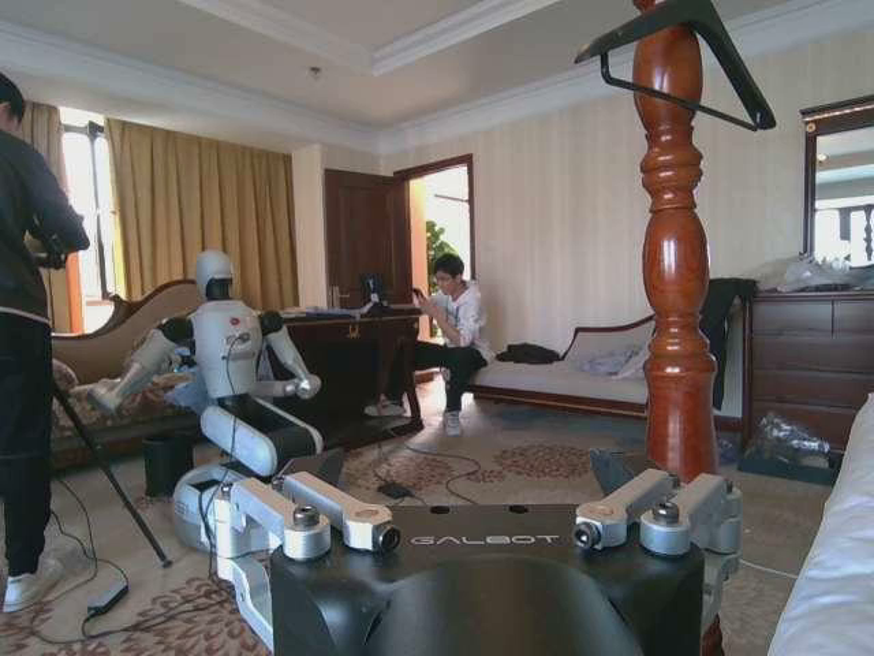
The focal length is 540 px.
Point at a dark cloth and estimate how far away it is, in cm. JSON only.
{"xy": [25, 477], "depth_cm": 157.3}
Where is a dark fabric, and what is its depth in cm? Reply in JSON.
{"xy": [529, 354], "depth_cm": 411.3}
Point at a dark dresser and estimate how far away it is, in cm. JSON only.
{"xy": [809, 342], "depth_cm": 272.5}
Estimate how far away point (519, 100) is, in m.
4.22
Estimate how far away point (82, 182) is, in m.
3.94
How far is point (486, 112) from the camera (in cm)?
442.4
